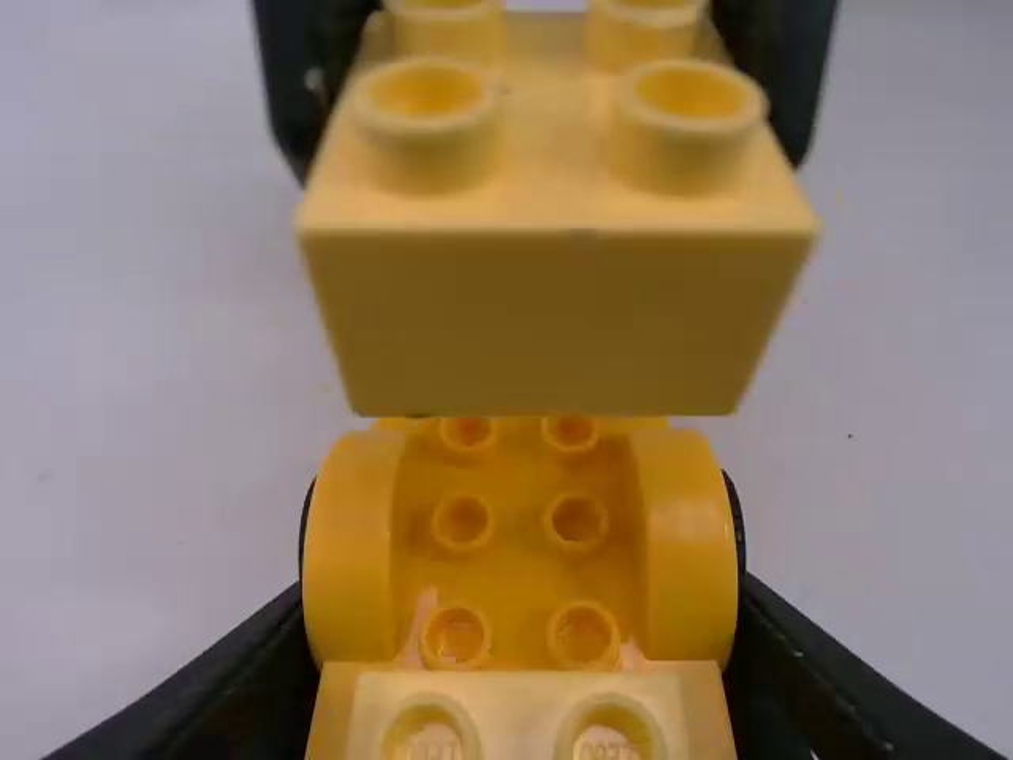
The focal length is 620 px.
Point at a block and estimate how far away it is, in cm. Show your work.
Pixel: (543, 233)
Endpoints: (301, 210), (809, 206)
Size in the image = sqrt((809 - 301)^2 + (210 - 206)^2) = 508 px
True size: about 4.0 cm
Distance = focal length * true size / size in the image = 620 * 4.0 / 508 = 4.9 cm
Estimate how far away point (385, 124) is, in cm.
4.6
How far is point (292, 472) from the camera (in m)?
0.122
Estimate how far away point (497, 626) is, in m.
0.080
